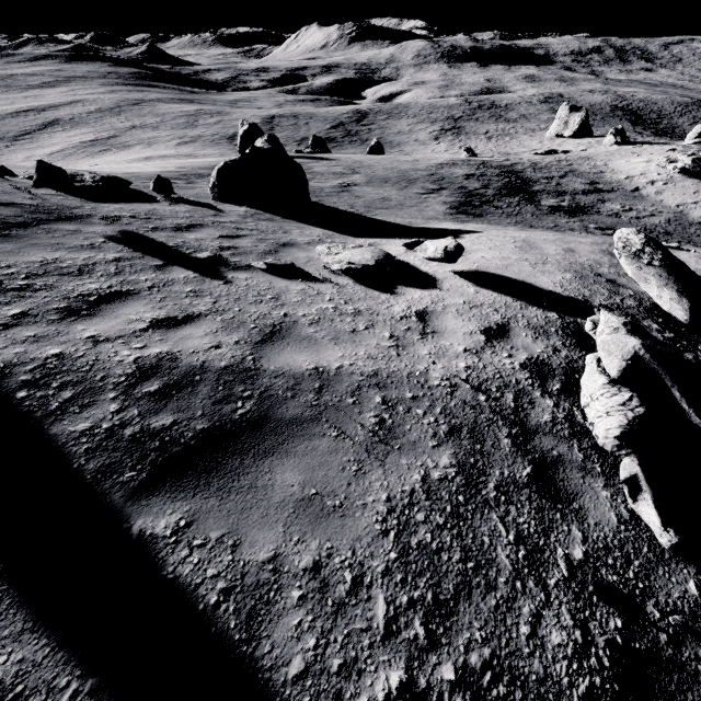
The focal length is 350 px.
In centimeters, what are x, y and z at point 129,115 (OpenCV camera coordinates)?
(-4565, -4860, 7250)

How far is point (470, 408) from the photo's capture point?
3.58 metres

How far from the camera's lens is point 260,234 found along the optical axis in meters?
8.15

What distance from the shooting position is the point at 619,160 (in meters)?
28.9

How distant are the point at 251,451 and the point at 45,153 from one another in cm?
7706

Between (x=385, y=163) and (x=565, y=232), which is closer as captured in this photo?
(x=565, y=232)

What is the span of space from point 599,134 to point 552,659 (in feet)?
267

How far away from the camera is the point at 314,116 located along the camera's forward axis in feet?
235

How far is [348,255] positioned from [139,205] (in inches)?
232

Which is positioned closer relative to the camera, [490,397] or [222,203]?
[490,397]

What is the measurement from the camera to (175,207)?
9156mm

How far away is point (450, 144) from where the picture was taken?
189ft

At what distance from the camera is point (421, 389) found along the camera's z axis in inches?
147

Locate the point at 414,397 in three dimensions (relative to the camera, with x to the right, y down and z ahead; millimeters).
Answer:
(663, 482, 3627)

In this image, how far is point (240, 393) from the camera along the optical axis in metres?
3.27

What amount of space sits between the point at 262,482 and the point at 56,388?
1.97 meters

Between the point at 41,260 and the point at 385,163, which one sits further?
the point at 385,163

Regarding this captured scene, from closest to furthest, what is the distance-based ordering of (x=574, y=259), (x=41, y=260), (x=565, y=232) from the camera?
(x=41, y=260)
(x=574, y=259)
(x=565, y=232)

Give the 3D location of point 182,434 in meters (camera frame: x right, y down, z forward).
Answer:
(-1.37, 0.68, 2.85)

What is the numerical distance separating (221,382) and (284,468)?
43.0 inches

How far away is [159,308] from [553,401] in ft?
15.4

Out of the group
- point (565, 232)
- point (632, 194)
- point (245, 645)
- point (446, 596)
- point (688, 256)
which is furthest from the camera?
point (632, 194)

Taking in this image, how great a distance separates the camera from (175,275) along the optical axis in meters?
5.32
